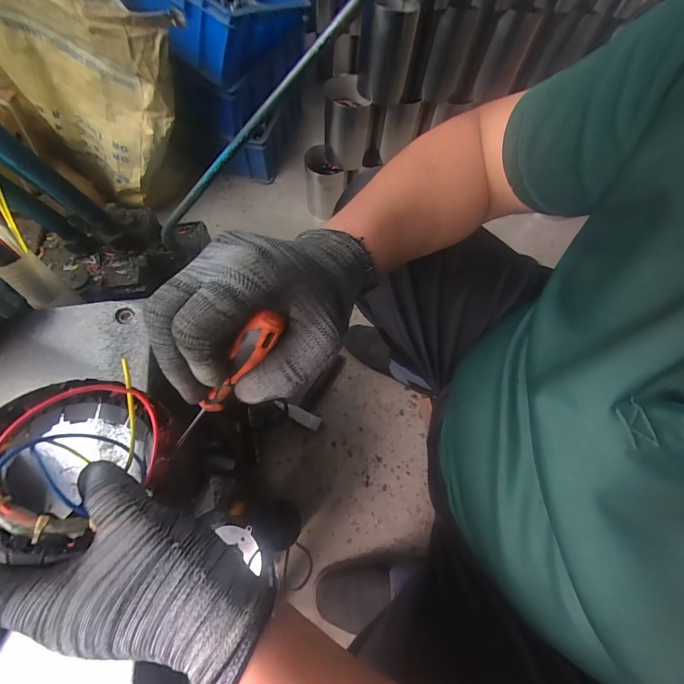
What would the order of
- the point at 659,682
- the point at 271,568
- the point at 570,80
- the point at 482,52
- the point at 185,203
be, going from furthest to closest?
the point at 482,52 > the point at 271,568 > the point at 185,203 > the point at 570,80 > the point at 659,682

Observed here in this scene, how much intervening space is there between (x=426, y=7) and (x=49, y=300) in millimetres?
805

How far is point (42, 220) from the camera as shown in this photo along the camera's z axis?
43.4cm

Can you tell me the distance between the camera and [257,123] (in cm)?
34.0

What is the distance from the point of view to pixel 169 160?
0.941 m

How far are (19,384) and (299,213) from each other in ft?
2.777

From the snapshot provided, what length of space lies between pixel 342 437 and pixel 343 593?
0.943 feet

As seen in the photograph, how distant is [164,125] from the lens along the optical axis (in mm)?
759

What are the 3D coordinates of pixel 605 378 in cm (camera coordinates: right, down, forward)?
(17.0, 2.3, 21.2)

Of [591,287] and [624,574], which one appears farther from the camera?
[591,287]

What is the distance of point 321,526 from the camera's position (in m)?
0.689

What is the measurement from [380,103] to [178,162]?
598 millimetres

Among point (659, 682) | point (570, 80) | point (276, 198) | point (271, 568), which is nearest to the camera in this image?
point (659, 682)

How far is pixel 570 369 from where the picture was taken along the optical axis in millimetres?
229

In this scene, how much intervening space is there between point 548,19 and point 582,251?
0.753 meters

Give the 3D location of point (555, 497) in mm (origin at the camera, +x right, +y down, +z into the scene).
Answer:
(151, 110, 233)

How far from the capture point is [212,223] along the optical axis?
100.5 centimetres

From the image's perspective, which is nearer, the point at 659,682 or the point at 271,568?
the point at 659,682

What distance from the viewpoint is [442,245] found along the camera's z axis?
346 mm

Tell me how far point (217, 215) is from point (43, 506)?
88.5 cm

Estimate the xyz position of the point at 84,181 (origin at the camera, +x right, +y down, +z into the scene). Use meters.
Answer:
(-0.662, -0.413, 0.854)

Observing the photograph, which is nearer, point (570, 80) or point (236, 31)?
point (570, 80)

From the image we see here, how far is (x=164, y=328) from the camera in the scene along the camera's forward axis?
0.169 metres
